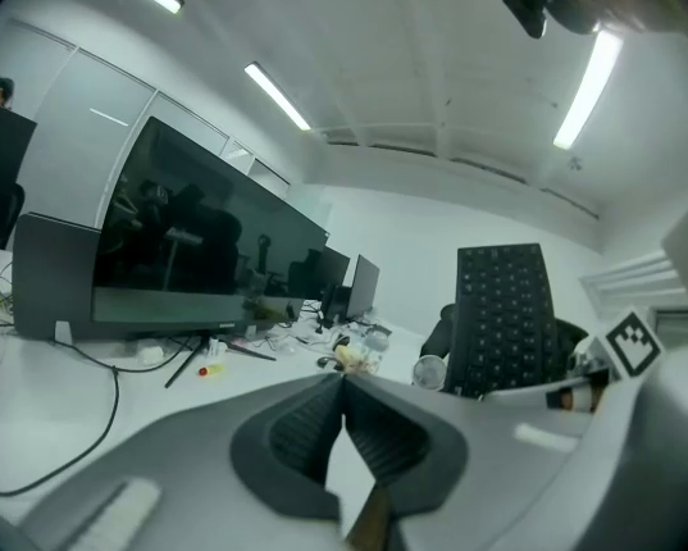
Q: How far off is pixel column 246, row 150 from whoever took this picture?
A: 2.53 meters
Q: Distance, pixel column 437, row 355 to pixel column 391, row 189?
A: 2.77 meters
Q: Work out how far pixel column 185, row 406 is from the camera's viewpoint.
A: 0.26 meters
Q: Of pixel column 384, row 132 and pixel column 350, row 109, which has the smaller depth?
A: pixel column 350, row 109
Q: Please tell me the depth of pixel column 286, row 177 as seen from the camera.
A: 3.35 meters
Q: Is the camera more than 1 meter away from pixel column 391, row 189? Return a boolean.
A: true
